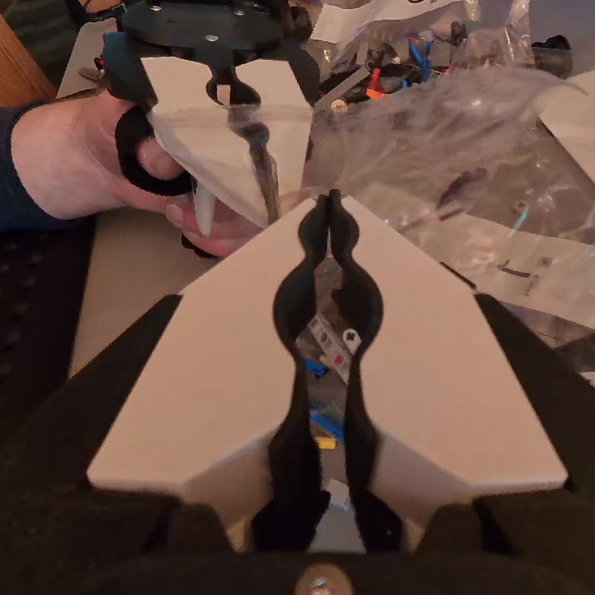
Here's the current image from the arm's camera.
The spot at pixel 289,178 or the spot at pixel 354,337, farther from camera?
(A) the spot at pixel 289,178
(B) the spot at pixel 354,337
B

Which of the spot at pixel 427,169 and the spot at pixel 195,15 is at the front, depth-wise?
(A) the spot at pixel 195,15
(B) the spot at pixel 427,169
A

how about the spot at pixel 391,74, is it farther than 83 cm from the camera
(A) Yes
(B) No
B

Estimate the distance between the camera and the spot at pixel 102,86.
(A) 52.9 cm
(B) 103.4 cm
(C) 13.8 cm
(D) 27.1 cm
A

Distance of the spot at pixel 285,350 from the lens?
(A) 4.0 cm
(B) 18.0 cm
(C) 8.5 cm
C

Measure the spot at pixel 427,169 to the spot at pixel 391,74, straight line.
(A) 6.2 cm
(B) 10.7 cm
(C) 3.6 cm
(D) 2.1 cm
B

